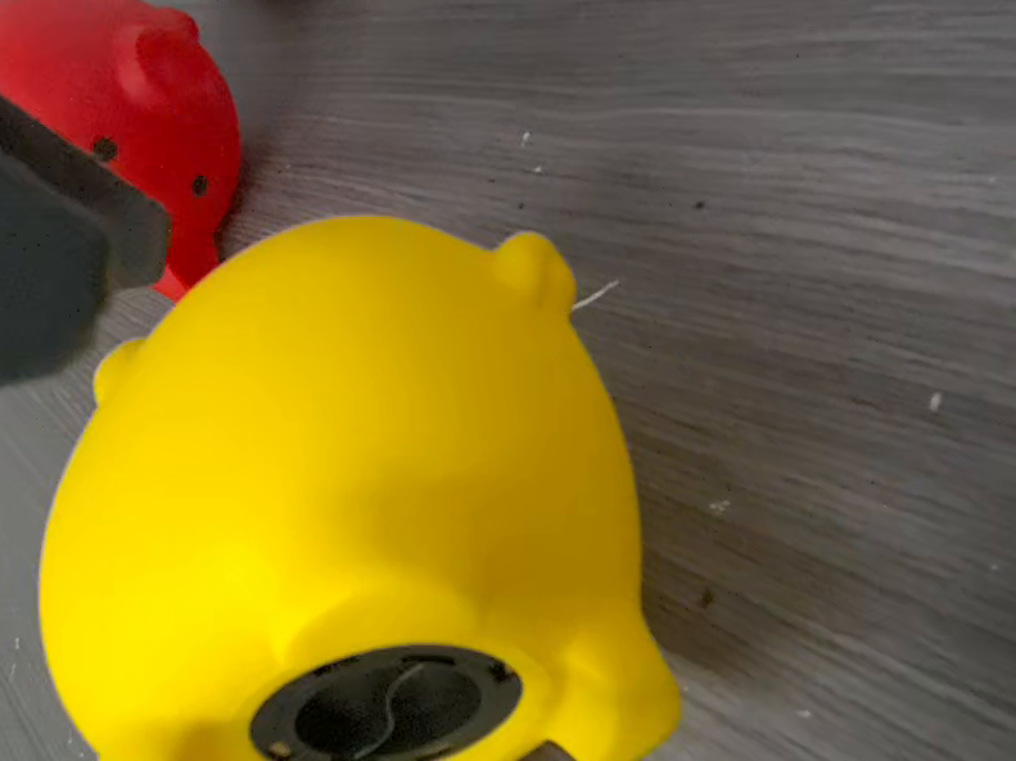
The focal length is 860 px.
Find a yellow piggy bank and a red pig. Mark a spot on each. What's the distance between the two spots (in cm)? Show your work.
Yellow piggy bank: pixel (344, 544), depth ≈ 11.4 cm
Red pig: pixel (96, 57), depth ≈ 28.7 cm
Gap in the image plane ≈ 16.0 cm
Depth gap = 28.7 − 11.4 = 17.3 cm
Distance = √(gap in the image plane² + depth gap²) = √(16.0² + 17.3²) = 23.6 cm
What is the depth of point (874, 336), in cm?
16.4
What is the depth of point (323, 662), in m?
0.116
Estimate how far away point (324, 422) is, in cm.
12.3
